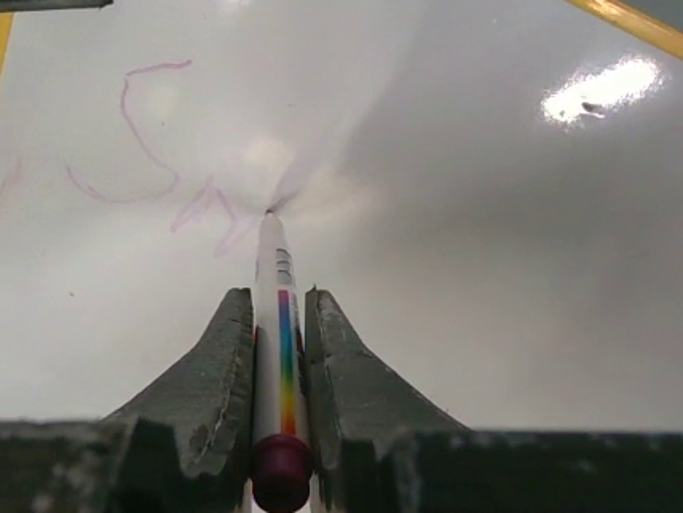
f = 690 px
Is pixel (666, 7) further back in the scene than pixel (359, 221)? True or false?
True.

Is pixel (594, 178) nearer to the point the photo was taken from than pixel (126, 342)? True or false?
True.

I'm wondering how far pixel (311, 421) is from pixel (126, 342).
That's roughly 19.0 centimetres.

Would pixel (43, 109) be more than 10 centimetres from the camera in this shot? True or false?
True.

